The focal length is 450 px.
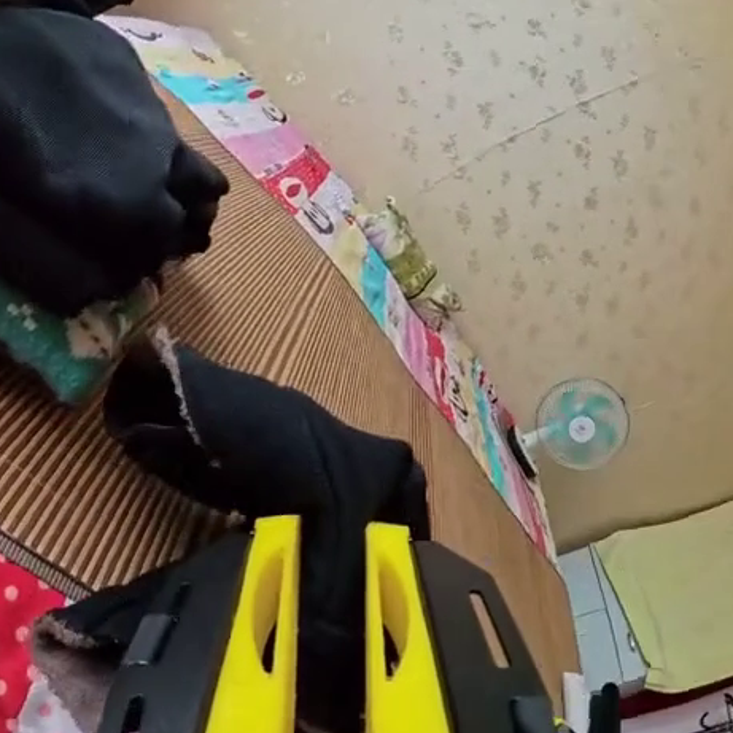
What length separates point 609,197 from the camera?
1.514 m

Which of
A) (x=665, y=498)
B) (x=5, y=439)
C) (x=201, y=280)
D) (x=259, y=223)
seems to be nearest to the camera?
(x=5, y=439)

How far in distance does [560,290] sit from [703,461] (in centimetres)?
128.3

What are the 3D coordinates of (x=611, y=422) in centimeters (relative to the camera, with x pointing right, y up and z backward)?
(93.0, -15.4, -159.3)

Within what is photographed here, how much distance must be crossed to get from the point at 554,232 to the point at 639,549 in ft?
5.734

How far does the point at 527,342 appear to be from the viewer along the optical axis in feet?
5.971

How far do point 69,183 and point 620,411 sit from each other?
1775 mm

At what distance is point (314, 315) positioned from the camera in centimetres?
74.6

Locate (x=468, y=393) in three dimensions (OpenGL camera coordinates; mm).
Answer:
(342, -81, -1523)

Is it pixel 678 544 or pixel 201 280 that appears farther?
pixel 678 544

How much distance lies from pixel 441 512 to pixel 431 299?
903 millimetres

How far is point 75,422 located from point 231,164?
703 millimetres

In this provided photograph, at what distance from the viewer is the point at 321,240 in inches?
40.02

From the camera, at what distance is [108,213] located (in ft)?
0.688

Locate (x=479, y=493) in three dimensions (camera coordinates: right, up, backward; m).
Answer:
(0.279, -0.296, -1.050)

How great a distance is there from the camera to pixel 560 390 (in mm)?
1702

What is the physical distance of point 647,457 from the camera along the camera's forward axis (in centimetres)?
202.4

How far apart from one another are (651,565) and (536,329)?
4.796ft

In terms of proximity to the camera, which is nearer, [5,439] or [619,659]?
[5,439]

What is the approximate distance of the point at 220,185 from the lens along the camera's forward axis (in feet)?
1.231

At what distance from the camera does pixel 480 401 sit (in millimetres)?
1654

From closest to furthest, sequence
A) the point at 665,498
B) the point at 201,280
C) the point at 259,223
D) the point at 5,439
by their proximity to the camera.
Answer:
the point at 5,439
the point at 201,280
the point at 259,223
the point at 665,498

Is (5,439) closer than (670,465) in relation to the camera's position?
Yes
